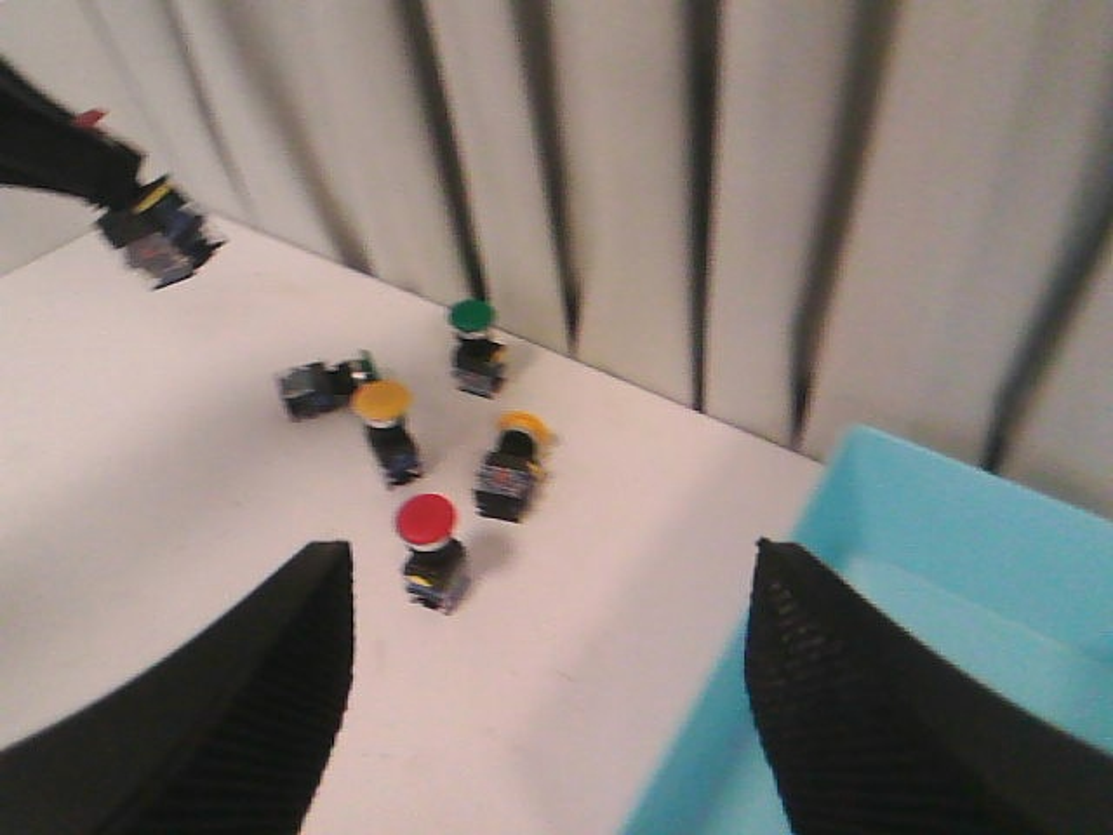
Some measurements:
Width of the red button located at <426, 517> please.
Answer: Approx. 35 millimeters.
